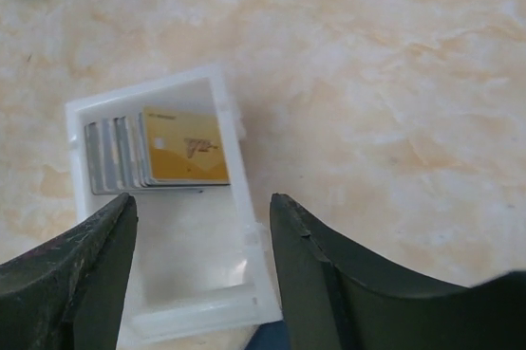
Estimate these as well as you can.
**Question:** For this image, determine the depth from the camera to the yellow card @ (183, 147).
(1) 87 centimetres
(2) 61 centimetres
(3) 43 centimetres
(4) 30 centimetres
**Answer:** (4)

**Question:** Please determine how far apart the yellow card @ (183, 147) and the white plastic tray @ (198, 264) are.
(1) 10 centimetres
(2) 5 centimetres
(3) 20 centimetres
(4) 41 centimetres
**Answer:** (1)

